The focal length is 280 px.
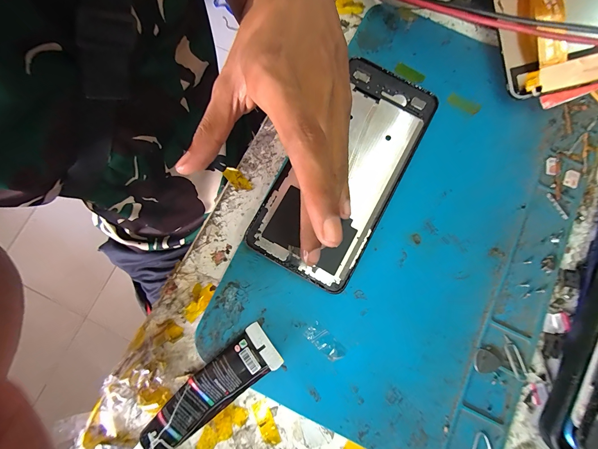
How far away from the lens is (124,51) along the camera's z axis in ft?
0.69

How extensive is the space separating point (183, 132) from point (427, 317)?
30.6 cm

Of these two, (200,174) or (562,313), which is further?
(200,174)

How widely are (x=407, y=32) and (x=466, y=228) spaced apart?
15.9cm

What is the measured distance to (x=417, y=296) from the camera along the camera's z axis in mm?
183

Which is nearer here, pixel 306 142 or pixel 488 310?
pixel 306 142

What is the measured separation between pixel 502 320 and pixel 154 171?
1.139 ft

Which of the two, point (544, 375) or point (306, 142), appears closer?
point (306, 142)

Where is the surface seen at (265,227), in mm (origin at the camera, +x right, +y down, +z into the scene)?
(-22, 2, 182)

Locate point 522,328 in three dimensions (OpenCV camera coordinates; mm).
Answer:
(144, 67, 178)

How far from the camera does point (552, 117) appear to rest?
0.21 metres

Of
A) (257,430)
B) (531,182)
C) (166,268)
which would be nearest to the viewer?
(257,430)

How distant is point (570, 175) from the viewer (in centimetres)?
19.7

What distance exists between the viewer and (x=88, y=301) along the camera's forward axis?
105.3cm

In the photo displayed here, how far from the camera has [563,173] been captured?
19.7cm

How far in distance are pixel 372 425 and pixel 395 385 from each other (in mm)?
26

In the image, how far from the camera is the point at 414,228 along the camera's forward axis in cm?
19.0

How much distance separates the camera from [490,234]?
18.8 centimetres

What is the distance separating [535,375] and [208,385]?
202mm

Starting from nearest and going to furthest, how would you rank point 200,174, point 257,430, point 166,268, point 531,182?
point 257,430 < point 531,182 < point 200,174 < point 166,268

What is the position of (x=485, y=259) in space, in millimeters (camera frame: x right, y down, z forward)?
(125, 24, 186)

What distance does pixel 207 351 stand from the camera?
0.569ft

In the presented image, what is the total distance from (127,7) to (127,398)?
25.8 centimetres
